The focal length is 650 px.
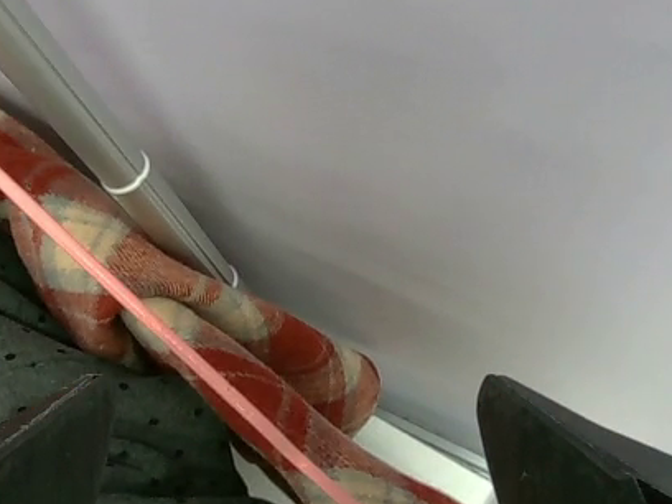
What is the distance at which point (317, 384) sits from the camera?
30.3 cm

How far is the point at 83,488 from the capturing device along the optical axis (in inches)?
4.88

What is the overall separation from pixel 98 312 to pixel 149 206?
2.12 inches

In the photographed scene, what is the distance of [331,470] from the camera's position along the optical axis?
22.0 cm

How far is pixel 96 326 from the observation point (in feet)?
0.909

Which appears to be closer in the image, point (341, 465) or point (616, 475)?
point (616, 475)

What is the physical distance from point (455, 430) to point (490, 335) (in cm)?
19.7

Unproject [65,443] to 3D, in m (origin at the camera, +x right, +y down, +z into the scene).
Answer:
(-0.050, 0.036, 0.115)

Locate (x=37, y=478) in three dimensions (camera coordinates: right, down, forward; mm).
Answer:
(-50, 38, 102)

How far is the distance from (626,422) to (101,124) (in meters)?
0.292

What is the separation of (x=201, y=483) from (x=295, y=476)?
0.202 feet

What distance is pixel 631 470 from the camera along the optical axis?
8.9 cm

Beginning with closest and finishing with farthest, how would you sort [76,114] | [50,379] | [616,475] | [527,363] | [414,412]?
[616,475]
[76,114]
[50,379]
[527,363]
[414,412]

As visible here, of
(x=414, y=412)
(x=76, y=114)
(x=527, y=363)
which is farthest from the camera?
(x=414, y=412)

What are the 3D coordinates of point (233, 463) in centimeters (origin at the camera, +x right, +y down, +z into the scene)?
(-4.6, 9.5, 28.1)

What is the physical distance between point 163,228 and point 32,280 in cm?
7.9

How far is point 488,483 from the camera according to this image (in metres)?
0.501

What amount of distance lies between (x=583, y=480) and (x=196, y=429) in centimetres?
21.0

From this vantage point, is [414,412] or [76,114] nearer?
[76,114]

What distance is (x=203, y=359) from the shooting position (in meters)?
0.243

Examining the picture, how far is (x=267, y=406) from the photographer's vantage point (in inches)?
9.24

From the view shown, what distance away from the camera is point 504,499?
0.431 feet

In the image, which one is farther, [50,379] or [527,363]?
[527,363]
